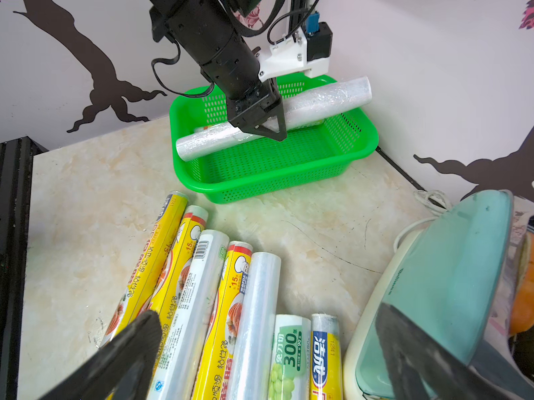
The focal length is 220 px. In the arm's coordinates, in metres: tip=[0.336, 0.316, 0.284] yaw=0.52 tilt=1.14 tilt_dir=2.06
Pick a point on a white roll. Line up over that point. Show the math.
White roll: pixel (252, 359)
Where the gripper would land: (257, 361)
Gap right in the picture ≈ -0.006 m
Gap up in the picture ≈ 0.001 m
Picture right, in the arm's axes = (cos(yaw), sin(yaw)) = (cos(0.52), sin(0.52)) = (0.868, 0.497)
Picture up, in the arm's axes = (-sin(yaw), cos(yaw)) = (-0.497, 0.868)
Move = gap right × picture right + gap up × picture up = -0.006 × (0.868, 0.497) + 0.001 × (-0.497, 0.868) = (-0.006, -0.002) m
Target = tip + move = (0.336, 0.316) + (-0.006, -0.002) = (0.330, 0.314) m
Distance to move = √((-0.006)² + (-0.002)²) = 0.006 m
Already lined up (within 0.02 m)? 0.006 < 0.02, so yes
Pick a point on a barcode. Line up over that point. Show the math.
Barcode: pixel (203, 245)
Where the gripper would land: (257, 361)
Gap right in the picture ≈ -0.089 m
Gap up in the picture ≈ 0.135 m
Picture right, in the arm's axes = (cos(yaw), sin(yaw)) = (cos(0.52), sin(0.52)) = (0.868, 0.497)
Picture up, in the arm's axes = (-sin(yaw), cos(yaw)) = (-0.497, 0.868)
Move = gap right × picture right + gap up × picture up = -0.089 × (0.868, 0.497) + 0.135 × (-0.497, 0.868) = (-0.144, 0.073) m
Target = tip + move = (0.336, 0.316) + (-0.144, 0.073) = (0.192, 0.389) m
Distance to move = √((-0.144)² + 0.073²) = 0.161 m
Already lined up (within 0.02 m)? 0.161 ≥ 0.02, so no
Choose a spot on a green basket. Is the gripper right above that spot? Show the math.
Green basket: pixel (236, 182)
Where the gripper would land: (257, 361)
Gap right in the picture ≈ -0.043 m
Gap up in the picture ≈ 0.219 m
Picture right, in the arm's axes = (cos(yaw), sin(yaw)) = (cos(0.52), sin(0.52)) = (0.868, 0.497)
Picture up, in the arm's axes = (-sin(yaw), cos(yaw)) = (-0.497, 0.868)
Move = gap right × picture right + gap up × picture up = -0.043 × (0.868, 0.497) + 0.219 × (-0.497, 0.868) = (-0.146, 0.169) m
Target = tip + move = (0.336, 0.316) + (-0.146, 0.169) = (0.190, 0.485) m
Distance to move = √((-0.146)² + 0.169²) = 0.223 m
Lined up (within 0.02 m)? 0.223 ≥ 0.02, so no
